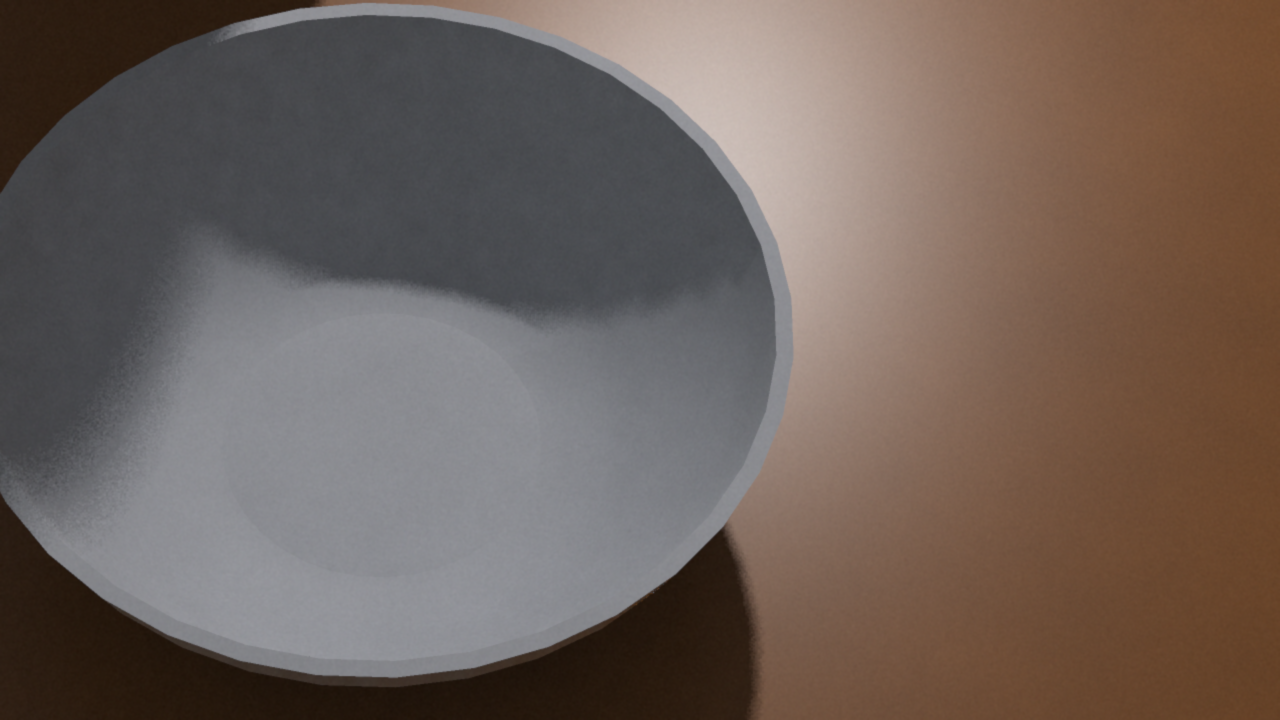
The distance from the camera to the bowl at (x=382, y=343) is 55 cm.
The scene depth at the spot at (x=197, y=568) is 51 cm.
The spot at (x=458, y=457) is at a depth of 53 cm.
The spot at (x=494, y=546) is at a depth of 52 cm.
The depth of the spot at (x=751, y=312) is 51 cm.
Measured from the camera, the spot at (x=16, y=698) is 50 cm away.
The scene depth at the spot at (x=435, y=340) is 55 cm.
